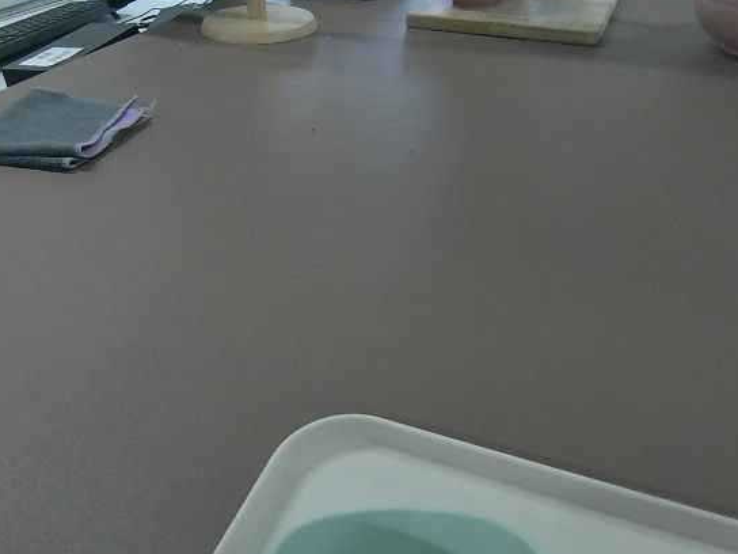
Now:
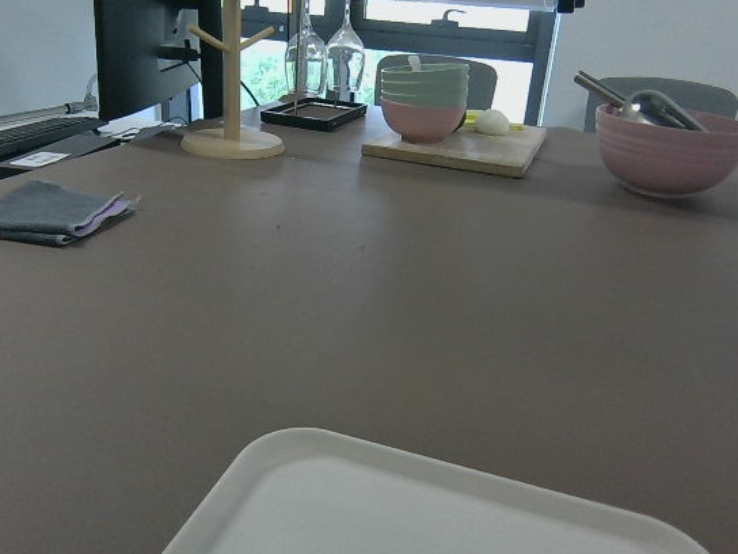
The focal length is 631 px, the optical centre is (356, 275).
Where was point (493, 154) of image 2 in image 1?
[562, 16]
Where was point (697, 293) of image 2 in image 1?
out of view
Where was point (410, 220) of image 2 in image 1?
[466, 108]
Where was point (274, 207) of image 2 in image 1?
[308, 100]
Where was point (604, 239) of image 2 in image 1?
[701, 120]
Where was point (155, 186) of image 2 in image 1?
[174, 83]
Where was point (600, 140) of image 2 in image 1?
out of view
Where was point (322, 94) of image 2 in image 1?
out of view
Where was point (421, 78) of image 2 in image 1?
out of view
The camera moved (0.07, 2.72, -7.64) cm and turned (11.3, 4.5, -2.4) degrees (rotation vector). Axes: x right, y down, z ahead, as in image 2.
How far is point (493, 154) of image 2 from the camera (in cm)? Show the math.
Same point in image 1: (562, 16)
Lens distortion: small
With the camera's turn undone = (562, 16) rotated by (-11.3, -4.5, 2.4) degrees = (506, 163)
Disparity in x = 506 - 493 = 13 px
Pixels from centre = 506 - 356 = 150 px
Depth = (focal length × move right - pixels from centre × move ahead) / disparity = (631 × 0.07 - 150 × (-7.64)) / 13 = (44.17 - (-1146)) / 13 = 1190.17 / 13 = 91.6 cm
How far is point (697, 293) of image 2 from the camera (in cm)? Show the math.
Same point in image 1: out of view, so can't triangulate
Estimated depth ≈ 57.6 cm
